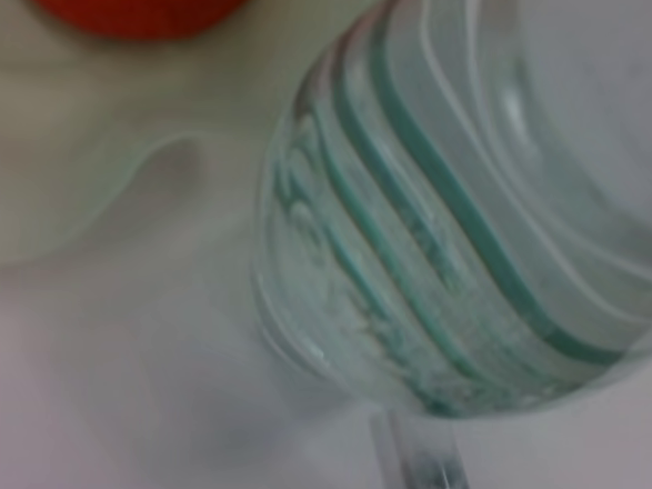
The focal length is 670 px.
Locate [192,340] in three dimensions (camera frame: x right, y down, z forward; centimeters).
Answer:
(-3.9, 2.8, 19.9)

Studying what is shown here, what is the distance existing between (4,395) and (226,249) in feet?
0.240

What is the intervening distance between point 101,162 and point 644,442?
18.6 cm

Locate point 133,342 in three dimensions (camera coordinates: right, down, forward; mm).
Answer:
(-56, 29, 197)

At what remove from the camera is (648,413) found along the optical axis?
211 mm

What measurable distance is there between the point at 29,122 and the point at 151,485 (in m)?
0.111

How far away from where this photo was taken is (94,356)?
19.5 cm

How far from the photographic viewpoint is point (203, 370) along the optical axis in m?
0.198

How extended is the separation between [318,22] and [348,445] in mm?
131

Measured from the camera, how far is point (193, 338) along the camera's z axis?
199 millimetres

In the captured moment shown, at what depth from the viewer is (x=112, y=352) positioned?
7.69 inches

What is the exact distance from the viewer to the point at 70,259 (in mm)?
198

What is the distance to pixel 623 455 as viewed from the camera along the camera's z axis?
20.8cm

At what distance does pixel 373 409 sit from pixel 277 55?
113 mm

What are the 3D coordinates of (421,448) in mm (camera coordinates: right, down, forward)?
(28, 61, 200)

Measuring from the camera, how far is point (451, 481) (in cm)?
19.9

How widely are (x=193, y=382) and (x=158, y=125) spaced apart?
78 mm

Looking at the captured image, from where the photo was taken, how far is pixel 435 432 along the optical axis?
0.202 metres
